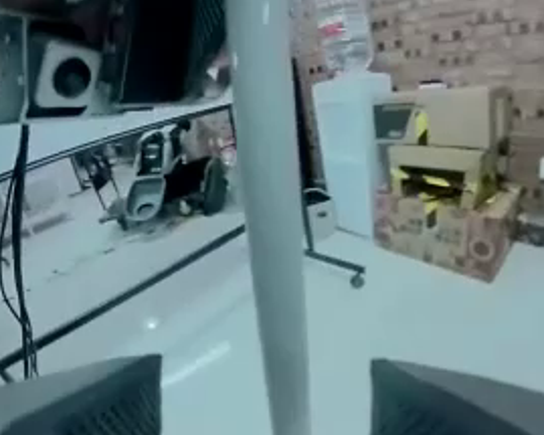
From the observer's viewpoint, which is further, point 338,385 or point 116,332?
point 116,332

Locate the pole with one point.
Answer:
[276,298]

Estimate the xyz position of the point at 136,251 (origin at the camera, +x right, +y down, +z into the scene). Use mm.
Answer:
(-945, 246, 2012)

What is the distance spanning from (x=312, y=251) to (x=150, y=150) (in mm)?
1702

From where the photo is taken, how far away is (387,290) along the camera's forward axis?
48.28 inches

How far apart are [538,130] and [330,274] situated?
3.760 feet

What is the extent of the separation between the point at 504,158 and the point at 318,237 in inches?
40.72

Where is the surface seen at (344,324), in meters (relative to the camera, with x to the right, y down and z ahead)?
(0.276, 0.407, 1.109)

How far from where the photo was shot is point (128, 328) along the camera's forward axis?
1.287 m

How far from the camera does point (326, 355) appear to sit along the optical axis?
1.004m

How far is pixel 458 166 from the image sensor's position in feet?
3.444

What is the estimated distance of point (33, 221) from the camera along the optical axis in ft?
9.840

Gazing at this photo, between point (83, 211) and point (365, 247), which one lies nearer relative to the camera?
point (365, 247)

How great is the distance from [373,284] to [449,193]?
1.639 ft

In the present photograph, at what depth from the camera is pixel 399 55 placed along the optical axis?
4.641 feet

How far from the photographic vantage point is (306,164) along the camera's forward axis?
2228 millimetres

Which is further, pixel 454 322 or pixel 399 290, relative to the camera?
pixel 399 290

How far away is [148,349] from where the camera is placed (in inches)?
45.60
